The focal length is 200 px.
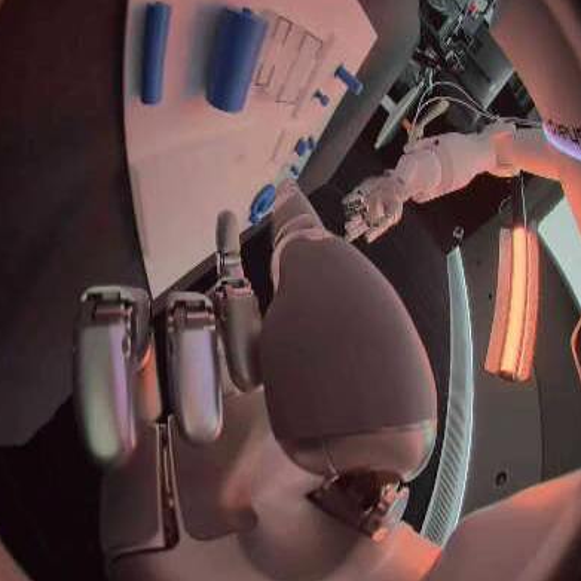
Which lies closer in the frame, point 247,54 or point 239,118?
point 247,54

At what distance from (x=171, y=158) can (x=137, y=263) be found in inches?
4.90

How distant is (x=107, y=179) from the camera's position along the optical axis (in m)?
0.101

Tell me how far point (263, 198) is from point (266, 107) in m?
0.168

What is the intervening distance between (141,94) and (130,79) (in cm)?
1.2

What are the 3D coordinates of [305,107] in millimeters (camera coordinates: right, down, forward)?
(26, -210, 242)

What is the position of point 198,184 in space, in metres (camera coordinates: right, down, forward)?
(-0.101, -0.093, 0.194)

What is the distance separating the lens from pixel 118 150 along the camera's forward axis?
95 millimetres

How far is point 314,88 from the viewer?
0.712 feet

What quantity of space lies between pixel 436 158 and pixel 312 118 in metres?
0.313

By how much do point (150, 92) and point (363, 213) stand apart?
0.407 metres

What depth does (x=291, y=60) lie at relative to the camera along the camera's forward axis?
0.143m

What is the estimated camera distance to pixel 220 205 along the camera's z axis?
0.261 meters

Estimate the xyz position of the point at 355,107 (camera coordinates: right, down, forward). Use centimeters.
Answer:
(17.9, -37.2, 41.9)

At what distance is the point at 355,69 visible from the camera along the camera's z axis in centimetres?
26.2

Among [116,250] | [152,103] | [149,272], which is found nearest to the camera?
[152,103]

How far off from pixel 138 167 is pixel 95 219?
5.3cm

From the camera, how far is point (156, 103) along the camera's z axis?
83mm

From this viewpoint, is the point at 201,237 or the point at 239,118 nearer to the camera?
the point at 239,118

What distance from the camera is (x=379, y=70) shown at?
0.343 metres

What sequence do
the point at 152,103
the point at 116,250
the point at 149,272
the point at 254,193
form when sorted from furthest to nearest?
the point at 254,193 > the point at 149,272 > the point at 116,250 > the point at 152,103

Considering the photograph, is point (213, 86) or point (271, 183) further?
point (271, 183)

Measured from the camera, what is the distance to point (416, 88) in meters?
1.039
